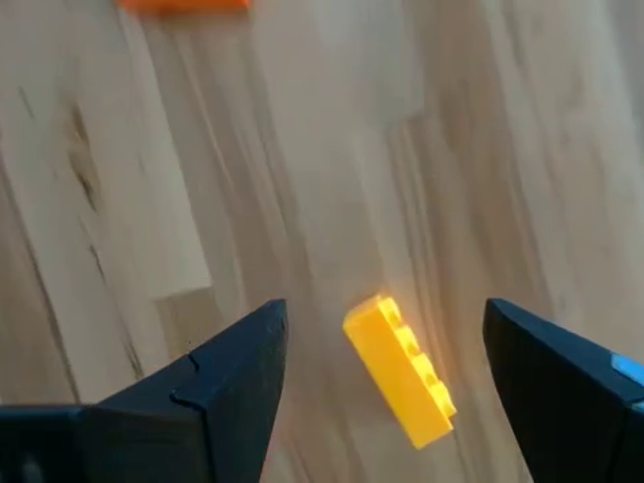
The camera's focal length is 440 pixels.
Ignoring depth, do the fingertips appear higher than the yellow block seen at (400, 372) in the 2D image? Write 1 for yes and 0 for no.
1
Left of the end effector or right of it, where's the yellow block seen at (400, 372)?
right
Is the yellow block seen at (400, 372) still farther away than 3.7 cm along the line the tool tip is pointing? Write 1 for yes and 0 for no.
1
